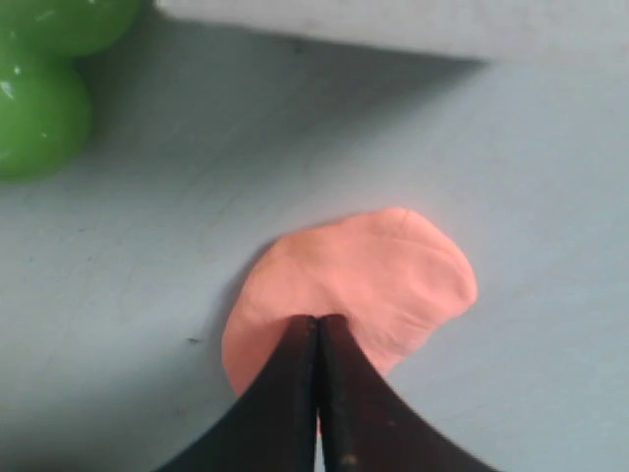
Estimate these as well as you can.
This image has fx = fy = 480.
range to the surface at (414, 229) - 11 cm
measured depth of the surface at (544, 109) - 11 cm
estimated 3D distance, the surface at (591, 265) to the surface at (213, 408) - 11 cm
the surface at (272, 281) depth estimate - 12 cm
